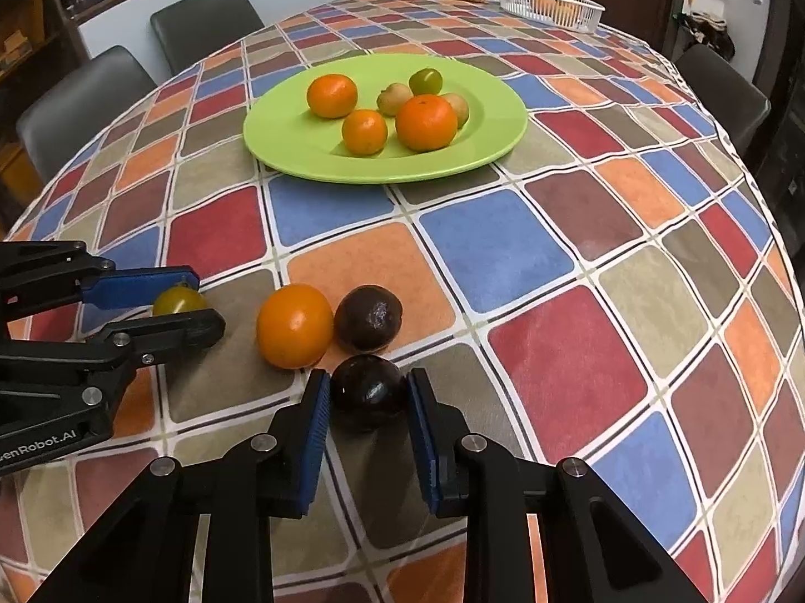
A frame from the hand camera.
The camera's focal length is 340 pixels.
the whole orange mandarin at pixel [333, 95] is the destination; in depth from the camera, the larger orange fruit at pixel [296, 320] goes farther
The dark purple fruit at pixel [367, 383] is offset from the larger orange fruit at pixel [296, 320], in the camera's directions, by 1.1 inches right, 0.7 inches down and 0.8 inches back.
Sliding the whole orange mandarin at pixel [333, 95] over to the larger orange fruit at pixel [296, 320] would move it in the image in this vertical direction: down.
